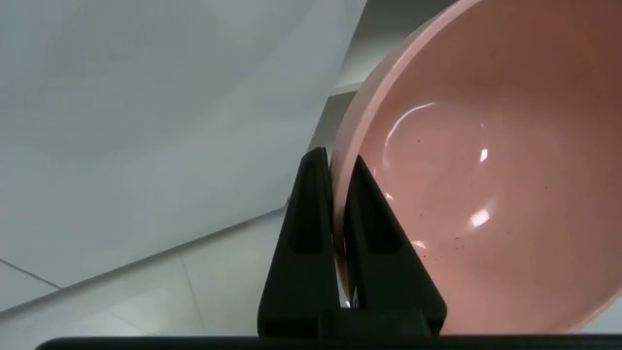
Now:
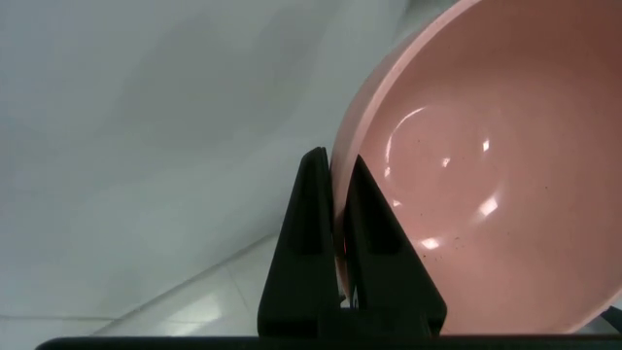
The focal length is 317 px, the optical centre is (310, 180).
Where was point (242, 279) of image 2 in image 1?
[192, 275]
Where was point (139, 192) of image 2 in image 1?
[118, 140]
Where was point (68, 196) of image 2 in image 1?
[61, 126]
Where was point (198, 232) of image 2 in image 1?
[160, 202]
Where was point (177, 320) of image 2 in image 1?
[120, 308]
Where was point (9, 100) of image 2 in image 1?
[47, 29]
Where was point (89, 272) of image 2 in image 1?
[54, 215]
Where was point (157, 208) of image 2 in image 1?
[130, 162]
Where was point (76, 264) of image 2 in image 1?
[45, 202]
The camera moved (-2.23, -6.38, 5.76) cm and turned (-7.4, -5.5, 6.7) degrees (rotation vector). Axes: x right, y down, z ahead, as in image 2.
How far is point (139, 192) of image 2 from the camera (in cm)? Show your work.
Same point in image 1: (118, 140)
Lens distortion: small
Corrected for the turn = (118, 140) rotated by (7.4, 5.5, -6.7) degrees = (149, 121)
Disparity in y = 121 - 192 = -71 px
Pixels from centre = 121 - 180 = -59 px
Depth = (focal length * move down - pixels from centre * move ahead) / disparity = (317 * (-6.38) - (-59) * 5.76) / (-71) = (-2022.46 - (-339.84)) / (-71) = -1682.62 / (-71) = 23.7 cm
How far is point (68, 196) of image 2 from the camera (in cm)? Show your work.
Same point in image 1: (61, 126)
Lens distortion: small
Corrected for the turn = (61, 126) rotated by (7.4, 5.5, -6.7) degrees = (95, 115)
Disparity in y = 115 - 196 = -81 px
Pixels from centre = 115 - 180 = -65 px
Depth = (focal length * move down - pixels from centre * move ahead) / disparity = (317 * (-6.38) - (-65) * 5.76) / (-81) = (-2022.46 - (-374.4)) / (-81) = -1648.06 / (-81) = 20.3 cm
